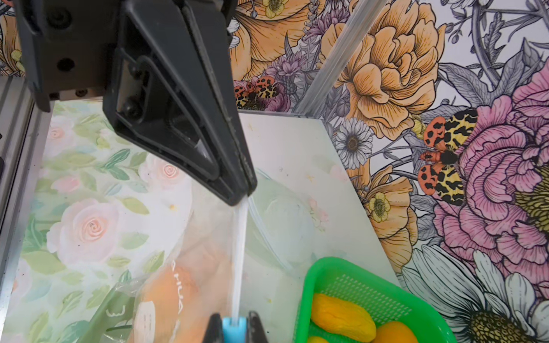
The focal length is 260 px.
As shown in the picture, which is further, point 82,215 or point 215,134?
point 82,215

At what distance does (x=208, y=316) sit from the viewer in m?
0.21

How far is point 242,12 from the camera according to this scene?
1.841ft

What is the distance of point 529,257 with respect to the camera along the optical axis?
0.44 metres

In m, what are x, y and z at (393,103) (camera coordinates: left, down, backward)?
(-0.252, -0.138, -0.626)

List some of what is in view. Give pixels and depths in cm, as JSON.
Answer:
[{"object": "blue slider", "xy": [233, 337], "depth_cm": 8.3}]

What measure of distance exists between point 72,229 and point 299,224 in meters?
0.43

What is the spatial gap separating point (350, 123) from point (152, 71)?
2.229ft

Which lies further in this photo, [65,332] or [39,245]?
[39,245]

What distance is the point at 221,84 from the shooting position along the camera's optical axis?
0.362 ft

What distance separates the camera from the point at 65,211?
39.4cm

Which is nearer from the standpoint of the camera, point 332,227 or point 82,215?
point 82,215

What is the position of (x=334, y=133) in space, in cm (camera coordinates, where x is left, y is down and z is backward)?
(-16.1, -9.9, -78.4)

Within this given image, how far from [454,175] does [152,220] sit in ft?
1.80

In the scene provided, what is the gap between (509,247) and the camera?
461 millimetres

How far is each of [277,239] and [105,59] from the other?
0.47m

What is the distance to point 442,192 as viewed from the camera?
0.54m

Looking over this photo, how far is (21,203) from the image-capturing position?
1.226 feet
